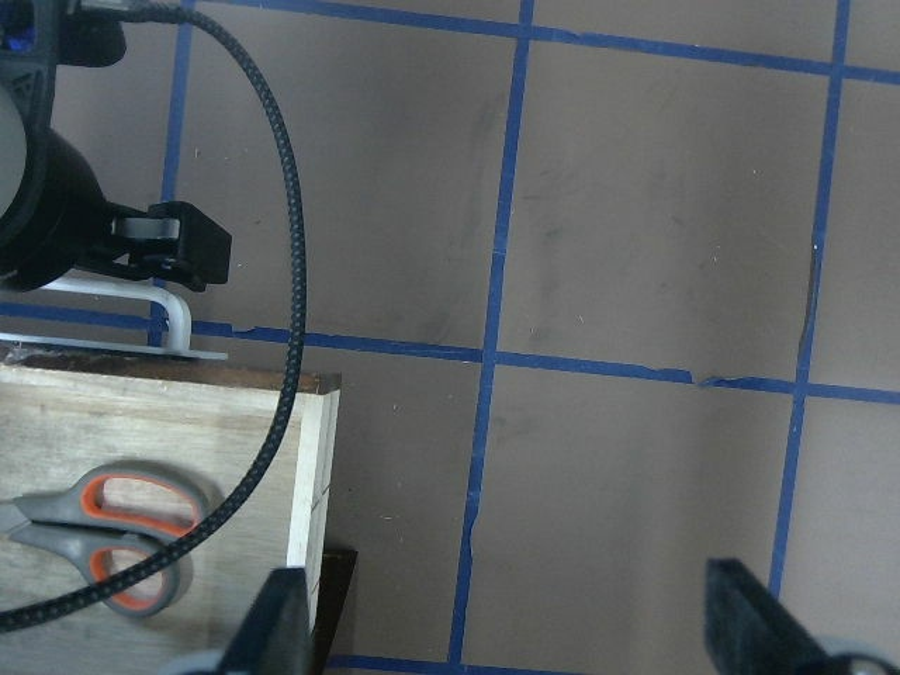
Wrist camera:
Input: Is the handle at <82, 505> positioned less than 40 centimeters from the arm's fingertips? Format: JSON
Output: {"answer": true}
